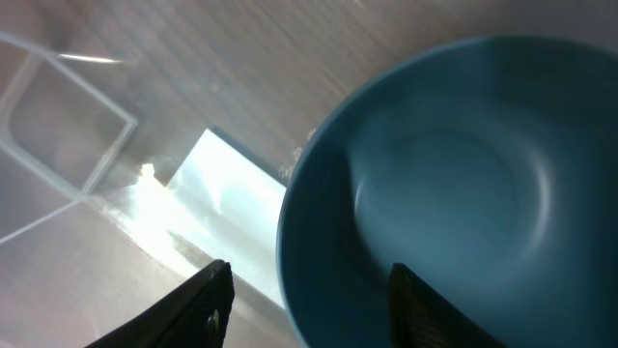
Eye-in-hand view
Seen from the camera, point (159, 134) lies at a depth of 0.206 metres.
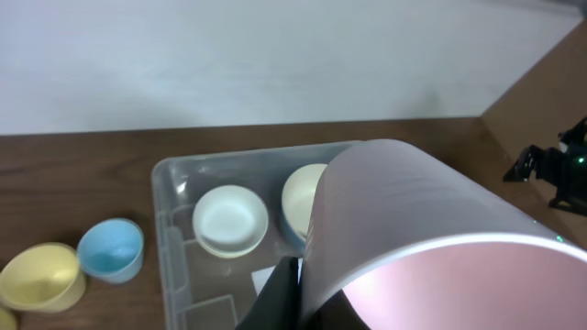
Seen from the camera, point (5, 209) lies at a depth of 0.461 metres.
